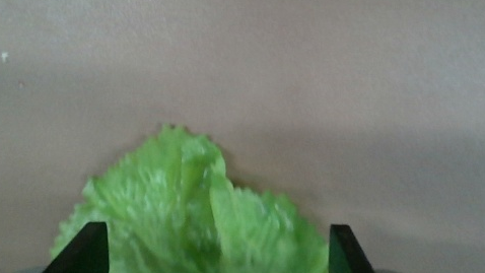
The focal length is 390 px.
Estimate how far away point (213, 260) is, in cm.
16.5
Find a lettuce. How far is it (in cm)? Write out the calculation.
Location: (212, 257)
Edges: (60, 230), (315, 230)
Span in pixels = 315 - 60 = 255 px
Actual span ≈ 11.2 cm
Distance from the camera = focal length × actual span / span in pixels = 390 × 11.2 / 255 = 17.1 cm
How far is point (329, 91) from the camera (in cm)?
17.1
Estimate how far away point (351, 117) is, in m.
0.172
